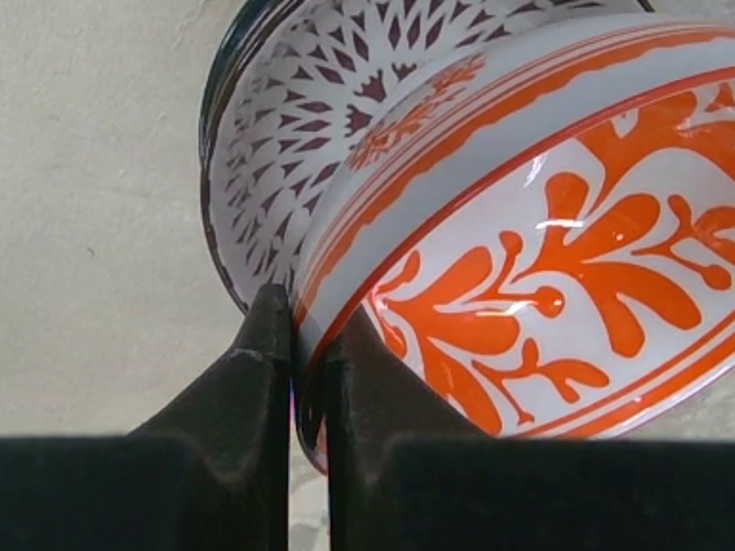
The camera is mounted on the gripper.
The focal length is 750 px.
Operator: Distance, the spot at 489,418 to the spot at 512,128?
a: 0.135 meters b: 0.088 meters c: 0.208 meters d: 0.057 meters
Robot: b: 0.088 meters
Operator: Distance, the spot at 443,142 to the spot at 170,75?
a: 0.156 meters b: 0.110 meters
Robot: a: 0.156 meters
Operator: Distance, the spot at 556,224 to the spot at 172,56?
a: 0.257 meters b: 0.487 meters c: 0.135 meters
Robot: c: 0.135 meters
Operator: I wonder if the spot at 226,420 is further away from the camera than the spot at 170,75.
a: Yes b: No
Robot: b: No
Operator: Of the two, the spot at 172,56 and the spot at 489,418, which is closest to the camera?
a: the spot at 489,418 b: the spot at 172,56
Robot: a: the spot at 489,418
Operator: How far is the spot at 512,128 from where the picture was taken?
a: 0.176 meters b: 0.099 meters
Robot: b: 0.099 meters
